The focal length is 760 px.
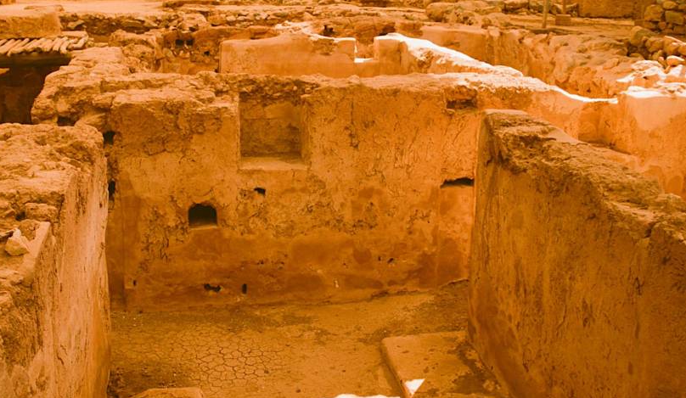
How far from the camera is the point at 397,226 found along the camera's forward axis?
541cm

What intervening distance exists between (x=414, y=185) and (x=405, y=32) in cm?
463

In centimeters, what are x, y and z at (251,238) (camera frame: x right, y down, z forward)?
(-63, 28, 522)

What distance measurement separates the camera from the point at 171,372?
4.47 metres

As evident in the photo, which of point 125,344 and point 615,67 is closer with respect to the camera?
point 125,344

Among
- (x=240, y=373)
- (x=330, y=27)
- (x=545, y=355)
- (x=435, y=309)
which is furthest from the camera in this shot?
(x=330, y=27)

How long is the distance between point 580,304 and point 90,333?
2.13m

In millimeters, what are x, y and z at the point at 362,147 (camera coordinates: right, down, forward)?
(131, -357, 5225)

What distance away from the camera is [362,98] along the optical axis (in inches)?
202

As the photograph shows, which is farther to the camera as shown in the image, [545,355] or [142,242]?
[142,242]

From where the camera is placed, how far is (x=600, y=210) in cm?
309

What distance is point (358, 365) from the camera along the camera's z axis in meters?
4.69

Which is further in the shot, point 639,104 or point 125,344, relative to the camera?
point 639,104

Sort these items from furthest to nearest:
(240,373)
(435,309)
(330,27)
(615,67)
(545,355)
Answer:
1. (330,27)
2. (615,67)
3. (435,309)
4. (240,373)
5. (545,355)

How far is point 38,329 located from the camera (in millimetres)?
2230

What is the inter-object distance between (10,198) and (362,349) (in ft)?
8.99

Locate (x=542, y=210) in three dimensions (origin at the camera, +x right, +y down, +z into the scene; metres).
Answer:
(0.93, 0.06, 3.58)

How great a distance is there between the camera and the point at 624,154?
20.4ft

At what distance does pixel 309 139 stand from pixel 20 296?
10.5 ft

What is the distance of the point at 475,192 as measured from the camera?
5021 millimetres

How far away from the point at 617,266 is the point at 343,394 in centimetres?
198

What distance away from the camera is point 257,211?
5.17 m

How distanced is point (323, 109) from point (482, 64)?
1677 mm
